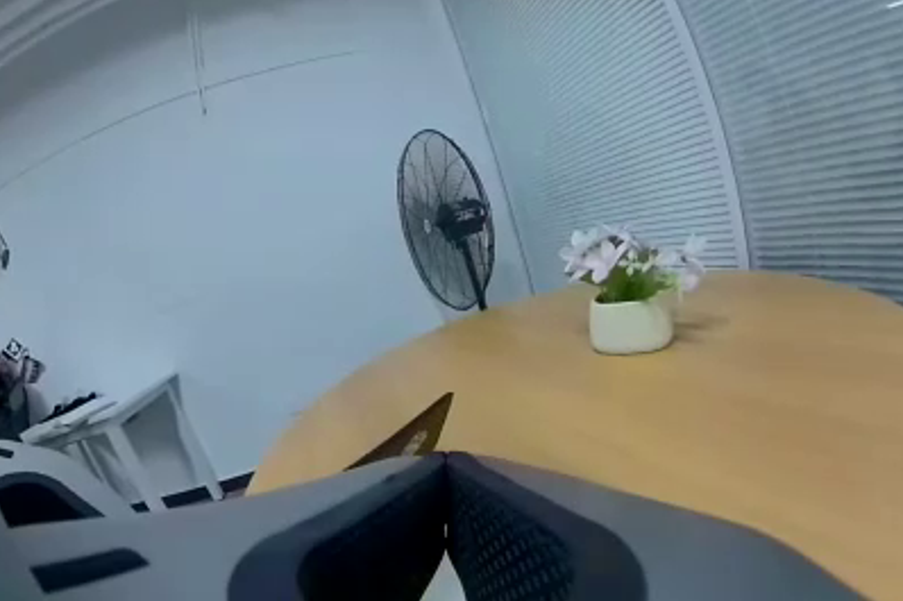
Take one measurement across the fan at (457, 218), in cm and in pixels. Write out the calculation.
Physical size ≈ 39.0 cm
Endpoints: (404, 227), (491, 214)
Size in the image = √((491 − 404)² + (227 − 214)²) = 88 px
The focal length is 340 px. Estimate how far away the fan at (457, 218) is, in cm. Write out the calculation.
Depth = focal length × physical size ÷ size in the image = 340 × 39.0 ÷ 88 = 150.7 cm
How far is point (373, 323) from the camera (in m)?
1.772
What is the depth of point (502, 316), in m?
0.860
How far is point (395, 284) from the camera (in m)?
1.791
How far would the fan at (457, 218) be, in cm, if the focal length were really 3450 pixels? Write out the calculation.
Depth = focal length × physical size ÷ size in the image = 3450 × 39.0 ÷ 88 = 1529.0 cm
